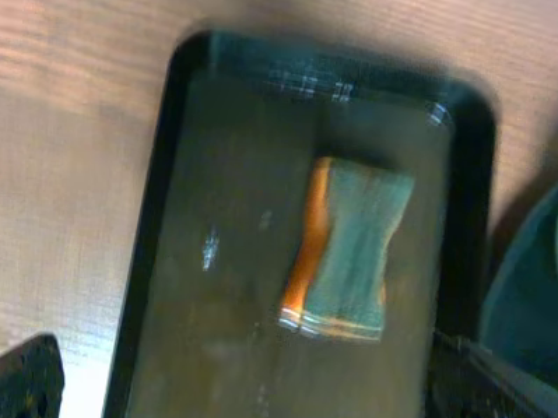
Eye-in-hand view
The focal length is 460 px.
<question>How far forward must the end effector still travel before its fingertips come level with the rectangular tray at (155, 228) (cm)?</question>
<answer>Roughly 15.6 cm.</answer>
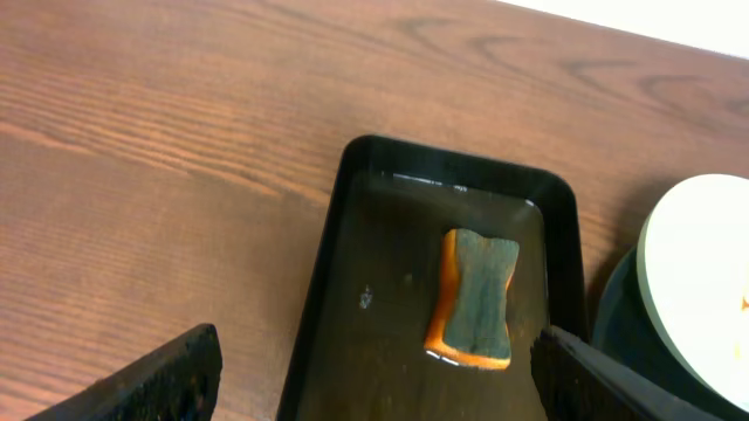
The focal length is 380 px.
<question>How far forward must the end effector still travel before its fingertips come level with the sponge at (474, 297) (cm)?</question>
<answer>Roughly 13.7 cm.</answer>
